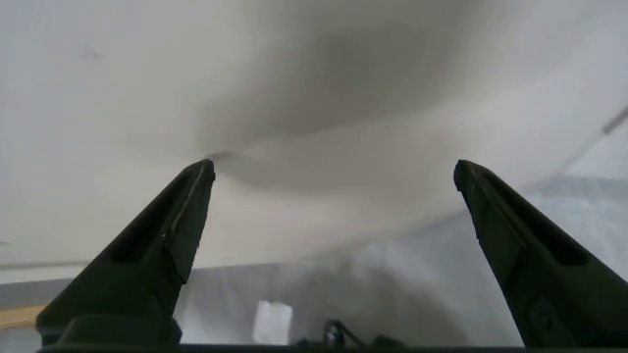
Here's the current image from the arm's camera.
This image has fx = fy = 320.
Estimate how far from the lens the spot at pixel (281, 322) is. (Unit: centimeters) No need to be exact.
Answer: 81
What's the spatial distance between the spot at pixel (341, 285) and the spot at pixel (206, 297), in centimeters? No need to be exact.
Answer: 44
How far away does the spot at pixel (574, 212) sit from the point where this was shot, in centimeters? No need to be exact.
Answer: 58
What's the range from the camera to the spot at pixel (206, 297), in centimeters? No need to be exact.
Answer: 95
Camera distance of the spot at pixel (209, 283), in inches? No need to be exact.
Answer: 38
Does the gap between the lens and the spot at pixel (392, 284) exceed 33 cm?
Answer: Yes
